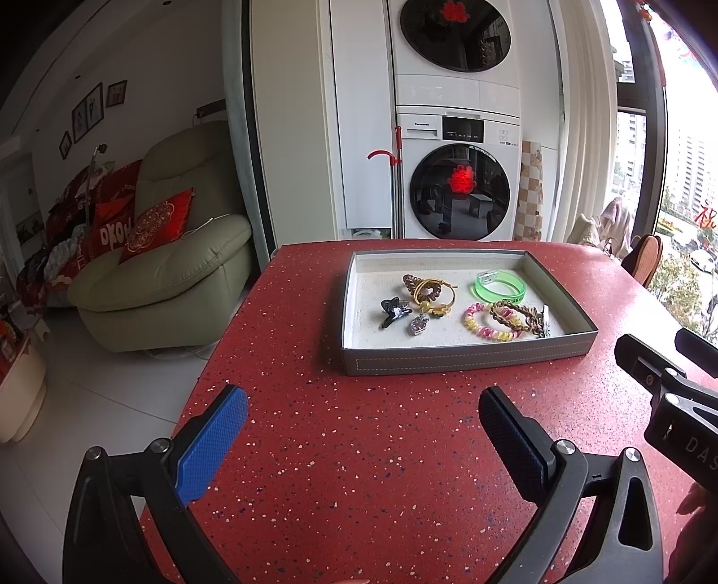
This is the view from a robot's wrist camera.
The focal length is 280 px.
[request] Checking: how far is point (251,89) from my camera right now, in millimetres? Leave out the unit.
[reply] 727
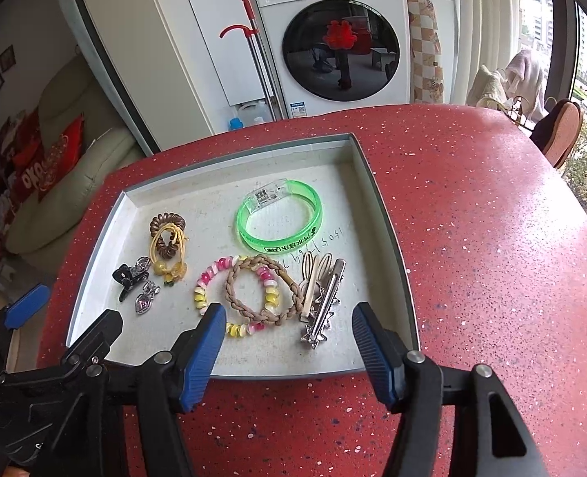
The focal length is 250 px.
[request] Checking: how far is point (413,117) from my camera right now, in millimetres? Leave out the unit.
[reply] 298
